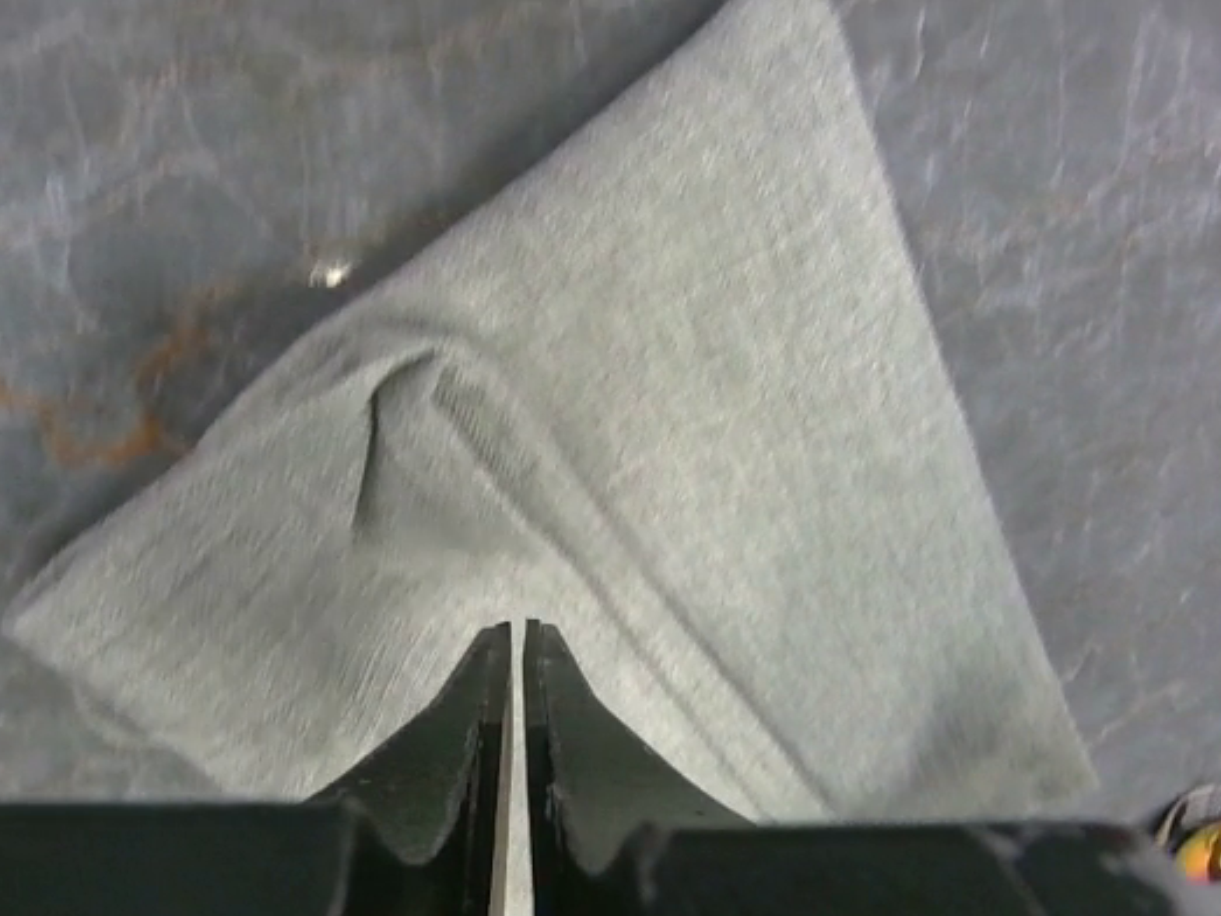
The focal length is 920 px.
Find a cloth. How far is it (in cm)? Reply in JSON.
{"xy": [645, 414], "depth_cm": 18.2}
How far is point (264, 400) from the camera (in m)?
0.150
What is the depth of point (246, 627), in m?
0.162
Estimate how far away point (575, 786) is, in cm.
8.5
